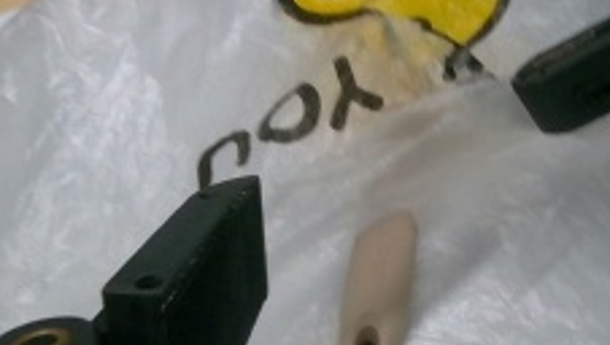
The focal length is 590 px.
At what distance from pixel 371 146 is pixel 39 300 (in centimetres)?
13.4

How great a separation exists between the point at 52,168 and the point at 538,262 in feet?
0.653

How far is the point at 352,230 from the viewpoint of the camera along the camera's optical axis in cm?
22.5

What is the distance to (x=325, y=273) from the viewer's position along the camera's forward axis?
0.214m

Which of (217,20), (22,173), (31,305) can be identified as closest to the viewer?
(31,305)

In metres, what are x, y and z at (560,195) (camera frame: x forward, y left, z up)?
(0.231, -0.106, -0.010)

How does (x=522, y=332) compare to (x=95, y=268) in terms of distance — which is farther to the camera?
(x=95, y=268)

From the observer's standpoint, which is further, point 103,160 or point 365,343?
point 103,160

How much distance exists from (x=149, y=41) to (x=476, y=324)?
0.676 ft

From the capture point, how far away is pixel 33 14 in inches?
13.14

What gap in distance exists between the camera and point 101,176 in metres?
0.254

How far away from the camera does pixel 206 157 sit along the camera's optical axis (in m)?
0.256

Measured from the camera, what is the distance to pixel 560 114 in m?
0.194

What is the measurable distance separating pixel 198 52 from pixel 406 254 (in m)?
0.146

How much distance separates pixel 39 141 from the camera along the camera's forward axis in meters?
0.271

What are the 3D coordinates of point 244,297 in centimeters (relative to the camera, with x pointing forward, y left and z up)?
(9.6, 0.9, -2.0)

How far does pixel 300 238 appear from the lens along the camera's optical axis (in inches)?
8.85

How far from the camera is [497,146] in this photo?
0.248 metres

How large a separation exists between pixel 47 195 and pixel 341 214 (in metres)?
0.117

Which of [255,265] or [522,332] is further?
[522,332]

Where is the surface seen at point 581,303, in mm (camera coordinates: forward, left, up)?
(197, -99, -47)

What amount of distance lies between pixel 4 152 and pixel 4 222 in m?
0.040

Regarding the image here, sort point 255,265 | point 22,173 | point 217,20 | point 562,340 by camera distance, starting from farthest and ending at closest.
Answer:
point 217,20, point 22,173, point 562,340, point 255,265
